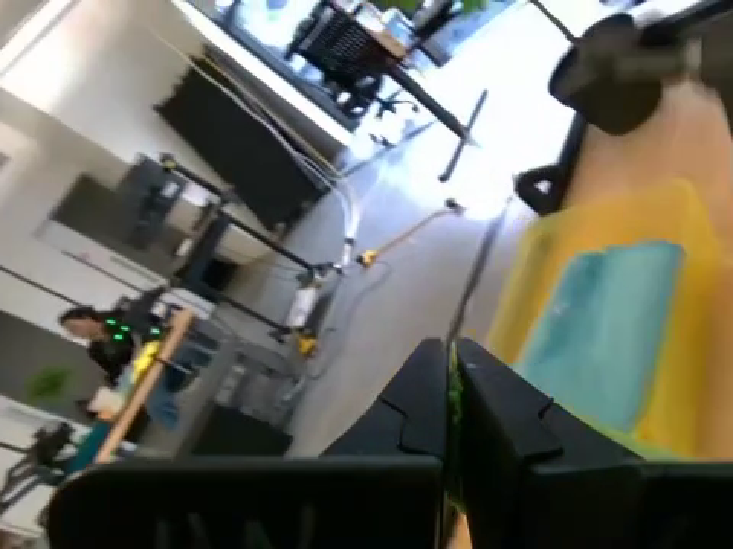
1. The point at 348,136 — depth?
Maybe 5.08 m.
2. Please tell me the depth of the point at 60,192 as seen from the camera.
Approximately 3.77 m.
3. How far are the point at 255,404 and the point at 60,192 from each other?
Roughly 2.13 m in a straight line.
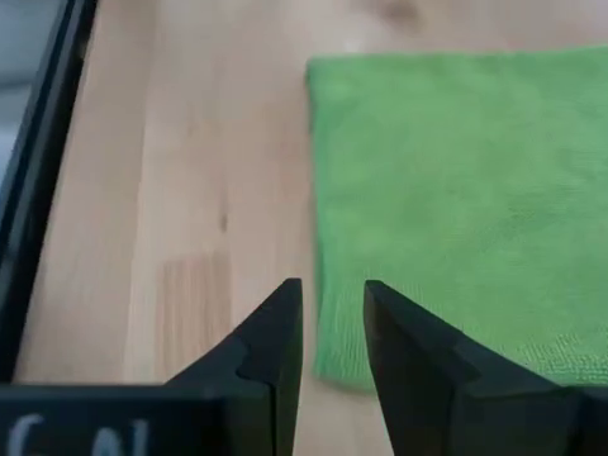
4. The point at 442,152 — depth?
Maybe 0.22 m.
5. Please tell me the depth of the point at 346,151 as seen from the camera.
Approximately 0.23 m.
6. How far are the point at 39,332 and the point at 262,241 from each other?
Roughly 0.11 m in a straight line.
